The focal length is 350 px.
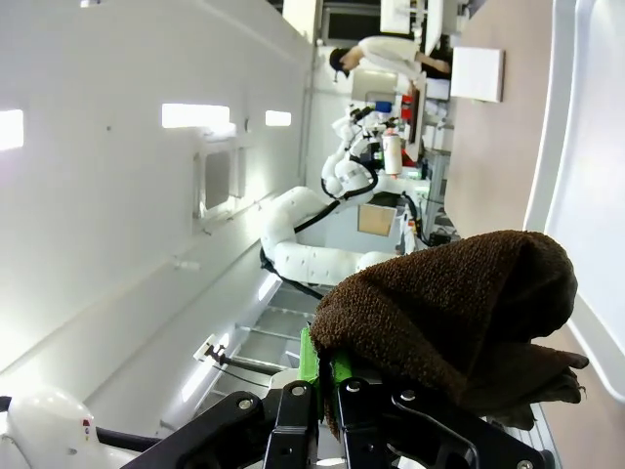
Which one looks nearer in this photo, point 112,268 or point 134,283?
point 112,268

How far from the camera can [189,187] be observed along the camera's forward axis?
2.791 metres

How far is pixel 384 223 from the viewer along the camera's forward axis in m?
3.411

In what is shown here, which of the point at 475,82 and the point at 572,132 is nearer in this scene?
the point at 572,132

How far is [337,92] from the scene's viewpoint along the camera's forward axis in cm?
511.3

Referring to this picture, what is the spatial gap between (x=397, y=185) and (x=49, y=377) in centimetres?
249.6

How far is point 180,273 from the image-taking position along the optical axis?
280.0 centimetres

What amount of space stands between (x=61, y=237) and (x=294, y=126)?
392.6 centimetres

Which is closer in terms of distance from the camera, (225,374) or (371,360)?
(371,360)

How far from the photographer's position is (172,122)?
2399 mm

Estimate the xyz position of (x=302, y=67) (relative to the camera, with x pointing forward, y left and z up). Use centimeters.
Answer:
(482.5, 13.0, 253.4)

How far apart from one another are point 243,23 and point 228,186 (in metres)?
1.680

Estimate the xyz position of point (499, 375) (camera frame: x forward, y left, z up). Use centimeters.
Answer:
(12.2, -7.5, -5.4)

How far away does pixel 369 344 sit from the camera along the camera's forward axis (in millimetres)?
110

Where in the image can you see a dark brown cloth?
[459,304]

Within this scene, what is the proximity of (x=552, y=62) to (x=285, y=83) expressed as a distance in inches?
180.93

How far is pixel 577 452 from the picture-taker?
208 millimetres

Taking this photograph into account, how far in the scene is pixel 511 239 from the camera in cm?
11.0
